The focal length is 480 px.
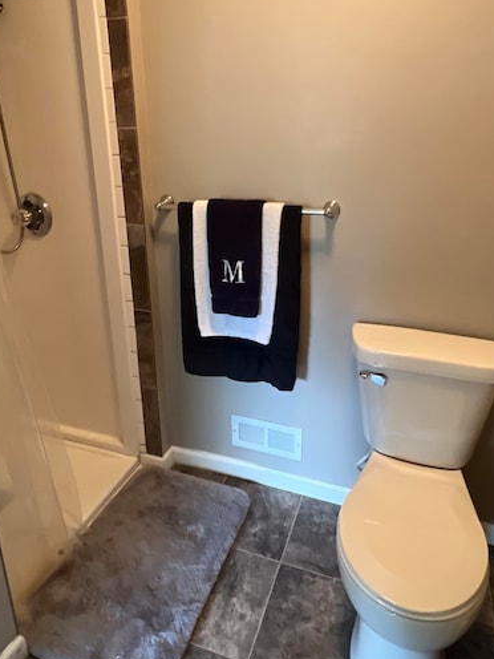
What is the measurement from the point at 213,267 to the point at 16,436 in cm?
74

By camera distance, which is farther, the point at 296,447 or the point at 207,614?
the point at 296,447

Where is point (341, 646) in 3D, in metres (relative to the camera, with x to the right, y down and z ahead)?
(0.27, 0.86, 1.44)

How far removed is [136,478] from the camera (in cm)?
202

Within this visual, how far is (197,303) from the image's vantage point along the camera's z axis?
1.65 m

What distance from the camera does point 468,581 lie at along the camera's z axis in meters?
1.12

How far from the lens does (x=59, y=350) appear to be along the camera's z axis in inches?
82.0

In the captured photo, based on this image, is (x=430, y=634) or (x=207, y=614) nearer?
(x=430, y=634)

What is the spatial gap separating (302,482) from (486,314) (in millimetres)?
956

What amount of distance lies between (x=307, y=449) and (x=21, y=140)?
157cm

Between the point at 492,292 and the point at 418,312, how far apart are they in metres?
0.22

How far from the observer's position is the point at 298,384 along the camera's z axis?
69.4 inches

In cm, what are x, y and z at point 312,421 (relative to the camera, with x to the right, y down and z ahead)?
(24, 33, 181)

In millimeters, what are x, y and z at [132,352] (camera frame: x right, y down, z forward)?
(-446, 78, 1917)

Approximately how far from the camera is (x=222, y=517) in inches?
71.8

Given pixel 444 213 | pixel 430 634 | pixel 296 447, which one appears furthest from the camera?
pixel 296 447

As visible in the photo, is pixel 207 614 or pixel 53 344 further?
pixel 53 344

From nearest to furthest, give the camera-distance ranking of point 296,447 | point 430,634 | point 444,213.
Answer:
point 430,634 < point 444,213 < point 296,447

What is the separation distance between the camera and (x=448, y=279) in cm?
143

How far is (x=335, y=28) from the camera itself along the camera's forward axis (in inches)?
49.5

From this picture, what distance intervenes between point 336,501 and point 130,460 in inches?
33.5

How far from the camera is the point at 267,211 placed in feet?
4.79

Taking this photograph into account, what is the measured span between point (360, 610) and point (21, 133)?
1.82 metres
